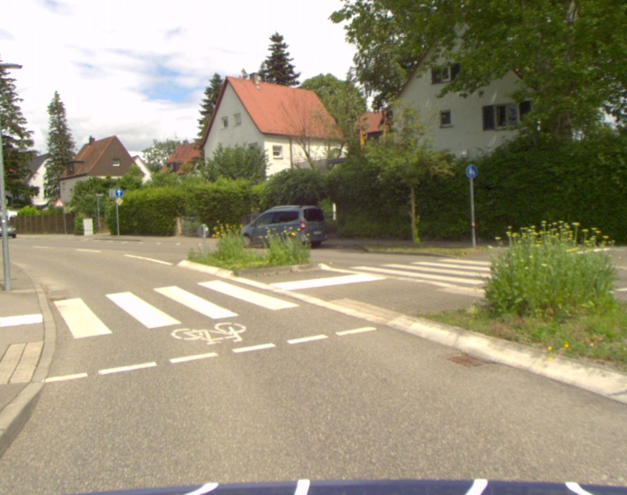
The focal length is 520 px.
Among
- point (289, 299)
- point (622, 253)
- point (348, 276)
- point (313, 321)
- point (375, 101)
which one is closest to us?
point (313, 321)

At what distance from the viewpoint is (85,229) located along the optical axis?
44.2 metres

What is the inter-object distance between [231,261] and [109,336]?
7.10 m

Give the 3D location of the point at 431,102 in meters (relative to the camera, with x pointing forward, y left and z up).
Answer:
(28.98, -6.59, 8.13)

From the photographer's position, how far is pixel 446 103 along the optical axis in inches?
1128

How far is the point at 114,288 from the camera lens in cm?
1285

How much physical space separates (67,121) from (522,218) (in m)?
73.3

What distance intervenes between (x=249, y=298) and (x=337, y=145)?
3443cm

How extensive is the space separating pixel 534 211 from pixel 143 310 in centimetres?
1350

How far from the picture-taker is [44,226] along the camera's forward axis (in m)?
51.2

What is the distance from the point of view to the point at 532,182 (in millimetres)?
17559

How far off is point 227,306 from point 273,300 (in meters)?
0.92

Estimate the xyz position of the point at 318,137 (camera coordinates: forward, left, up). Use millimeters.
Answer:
(37597, -310, 7984)

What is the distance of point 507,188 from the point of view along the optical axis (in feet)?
59.6

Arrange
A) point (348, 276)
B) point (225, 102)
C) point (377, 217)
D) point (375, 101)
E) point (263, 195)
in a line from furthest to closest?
point (375, 101)
point (225, 102)
point (263, 195)
point (377, 217)
point (348, 276)

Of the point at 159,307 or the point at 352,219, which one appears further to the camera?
the point at 352,219

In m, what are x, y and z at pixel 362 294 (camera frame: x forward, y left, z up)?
(10.42, -0.96, -0.91)

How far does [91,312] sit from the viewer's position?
9.93 m

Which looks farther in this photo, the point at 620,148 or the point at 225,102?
the point at 225,102

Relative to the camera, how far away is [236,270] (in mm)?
12790

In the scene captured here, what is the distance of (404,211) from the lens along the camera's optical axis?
21.4 metres

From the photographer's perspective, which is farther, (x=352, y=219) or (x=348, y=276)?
(x=352, y=219)

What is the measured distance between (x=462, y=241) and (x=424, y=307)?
11775mm
